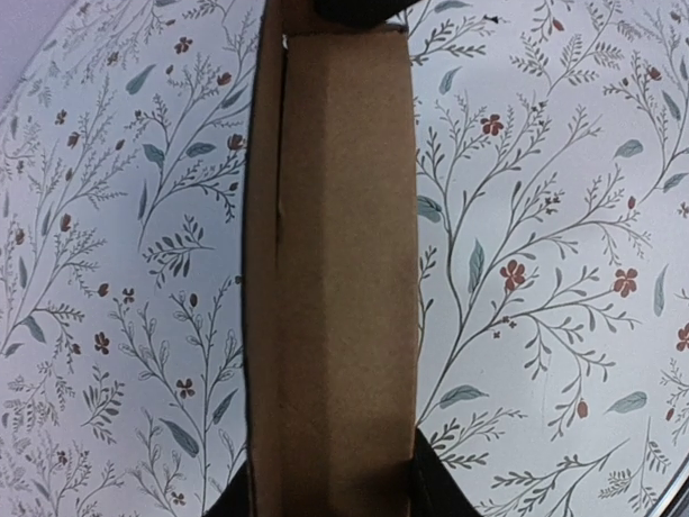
lens-to-spot at 524,236 distance - 20 centimeters.
lens-to-spot at 71,12 distance - 29 centimeters.
lens-to-spot at 607,298 distance - 18 centimeters.
